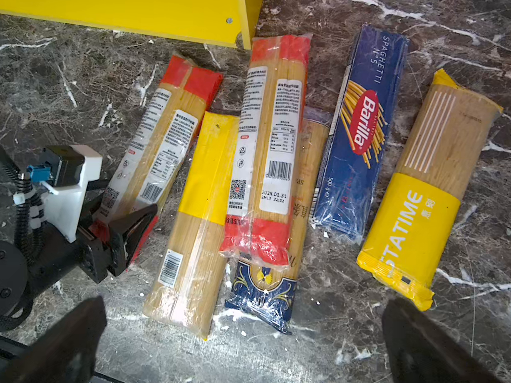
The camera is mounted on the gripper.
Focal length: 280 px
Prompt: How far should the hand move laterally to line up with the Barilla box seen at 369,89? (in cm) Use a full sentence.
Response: The side offset from the fingertips to the Barilla box seen at 369,89 works out to 16.8 cm right.

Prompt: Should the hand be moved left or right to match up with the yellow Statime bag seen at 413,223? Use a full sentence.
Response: With respect to the fingers, the yellow Statime bag seen at 413,223 is located on the right.

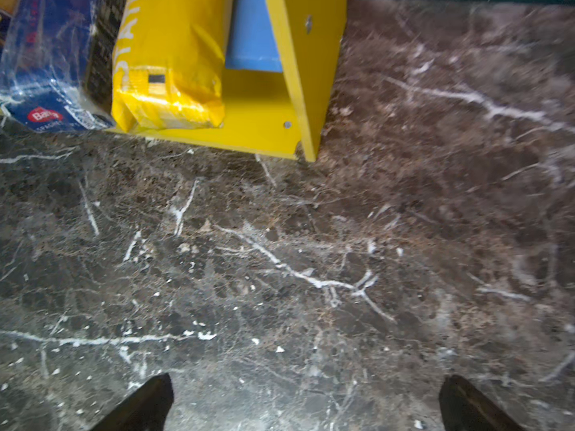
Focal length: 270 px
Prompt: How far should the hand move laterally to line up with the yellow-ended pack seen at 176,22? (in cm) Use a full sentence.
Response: The side offset from the fingertips to the yellow-ended pack works out to 7.8 cm left.

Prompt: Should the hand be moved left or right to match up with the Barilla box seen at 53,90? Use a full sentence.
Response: With respect to the fingers, the Barilla box seen at 53,90 is located on the left.

